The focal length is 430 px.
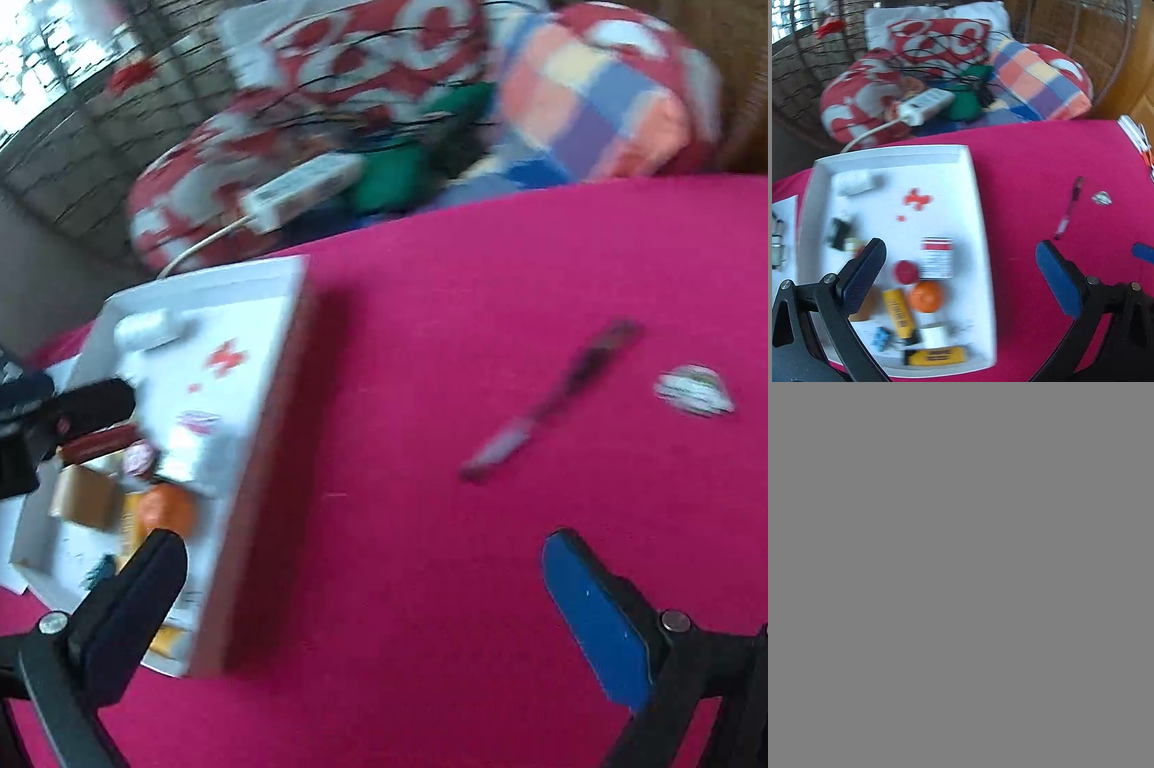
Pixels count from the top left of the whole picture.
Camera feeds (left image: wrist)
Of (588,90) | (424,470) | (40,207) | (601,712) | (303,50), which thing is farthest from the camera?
(303,50)

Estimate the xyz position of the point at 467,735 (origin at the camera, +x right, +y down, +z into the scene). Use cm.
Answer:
(4.4, 17.3, 15.5)

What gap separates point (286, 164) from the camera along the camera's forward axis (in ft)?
1.568

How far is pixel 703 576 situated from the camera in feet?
0.508

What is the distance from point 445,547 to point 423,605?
3.3cm

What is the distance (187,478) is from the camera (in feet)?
0.805

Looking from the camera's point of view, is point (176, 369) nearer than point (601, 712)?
No

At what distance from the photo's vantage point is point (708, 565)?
15.7cm

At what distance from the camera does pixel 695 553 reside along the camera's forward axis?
0.534 ft

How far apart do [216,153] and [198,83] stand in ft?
1.052

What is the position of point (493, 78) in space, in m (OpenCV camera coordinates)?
(0.160, -0.434, 0.477)

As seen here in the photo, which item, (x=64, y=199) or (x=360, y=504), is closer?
(x=360, y=504)

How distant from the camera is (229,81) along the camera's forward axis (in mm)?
606

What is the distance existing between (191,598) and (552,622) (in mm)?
220

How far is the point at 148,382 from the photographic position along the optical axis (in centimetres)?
35.1

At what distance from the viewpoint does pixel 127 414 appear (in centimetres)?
14.0

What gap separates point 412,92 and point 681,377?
58.5cm

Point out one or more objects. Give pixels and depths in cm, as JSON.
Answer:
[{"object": "pen", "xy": [548, 409], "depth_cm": 23.2}]
